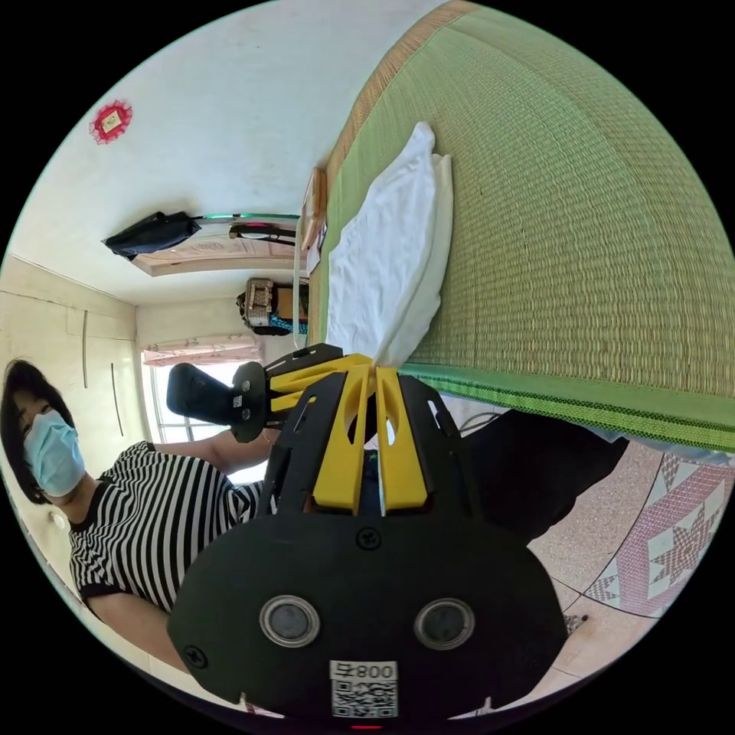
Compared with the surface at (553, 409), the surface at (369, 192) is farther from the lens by 26.7 cm.
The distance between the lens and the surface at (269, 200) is 103.3 cm.
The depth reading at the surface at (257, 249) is 172.8 cm.
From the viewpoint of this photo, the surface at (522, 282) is 14.9 cm away.
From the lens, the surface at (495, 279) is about 17.5 cm away.
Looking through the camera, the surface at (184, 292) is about 222.6 cm away.
